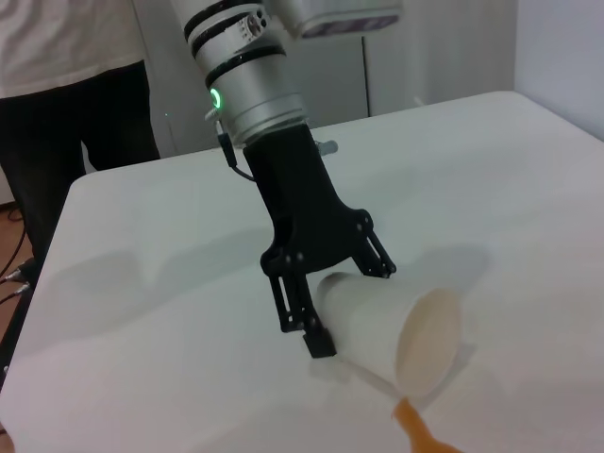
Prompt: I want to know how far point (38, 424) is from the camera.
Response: It's 38.8 centimetres away.

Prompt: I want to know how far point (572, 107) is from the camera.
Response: It's 70.7 centimetres away.

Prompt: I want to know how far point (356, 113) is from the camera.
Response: It's 154.3 centimetres away.

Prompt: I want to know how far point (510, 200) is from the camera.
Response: It's 56.7 centimetres away.

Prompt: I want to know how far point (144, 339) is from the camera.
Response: It's 45.0 centimetres away.

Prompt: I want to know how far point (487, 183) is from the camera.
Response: It's 59.8 centimetres away.

